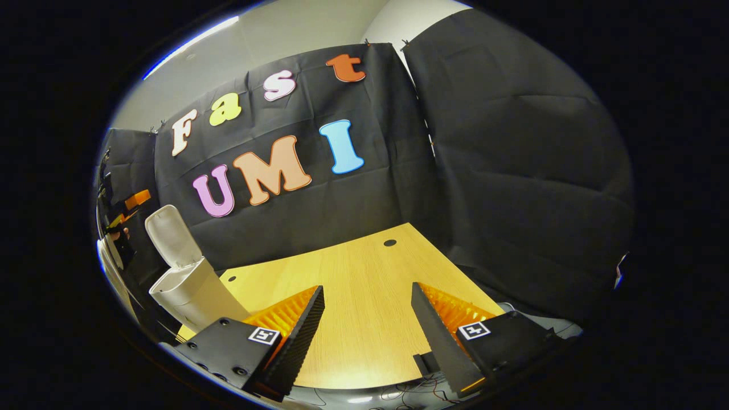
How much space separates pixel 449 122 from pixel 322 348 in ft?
3.466

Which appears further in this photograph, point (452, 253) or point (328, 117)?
point (452, 253)

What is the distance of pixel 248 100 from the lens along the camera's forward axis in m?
0.712

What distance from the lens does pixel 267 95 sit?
72.6 centimetres

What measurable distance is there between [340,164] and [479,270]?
41.58 inches

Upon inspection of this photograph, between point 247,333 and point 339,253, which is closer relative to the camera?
point 247,333

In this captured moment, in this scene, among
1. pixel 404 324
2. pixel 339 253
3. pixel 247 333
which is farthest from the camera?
pixel 339 253

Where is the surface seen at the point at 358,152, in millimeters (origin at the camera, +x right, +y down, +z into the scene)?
(-3, -384, 839)

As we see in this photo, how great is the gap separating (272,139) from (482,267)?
1404 millimetres

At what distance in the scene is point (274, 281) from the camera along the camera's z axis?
64.9cm

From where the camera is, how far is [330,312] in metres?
0.432

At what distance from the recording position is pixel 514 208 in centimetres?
56.5

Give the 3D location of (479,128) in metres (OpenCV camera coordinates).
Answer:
(0.488, -0.435, 0.551)

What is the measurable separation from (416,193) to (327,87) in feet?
2.715

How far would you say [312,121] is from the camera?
781 millimetres

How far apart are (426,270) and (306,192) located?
0.662 meters

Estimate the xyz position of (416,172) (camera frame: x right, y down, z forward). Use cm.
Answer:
(28.9, -29.0, 89.3)

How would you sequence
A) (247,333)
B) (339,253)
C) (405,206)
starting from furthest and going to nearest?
(405,206) > (339,253) > (247,333)

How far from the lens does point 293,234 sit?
36.20 inches

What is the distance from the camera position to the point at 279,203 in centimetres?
87.0

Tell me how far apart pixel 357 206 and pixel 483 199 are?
1.978 ft

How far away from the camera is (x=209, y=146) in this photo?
2.396 feet

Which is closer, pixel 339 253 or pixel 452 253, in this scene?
pixel 339 253
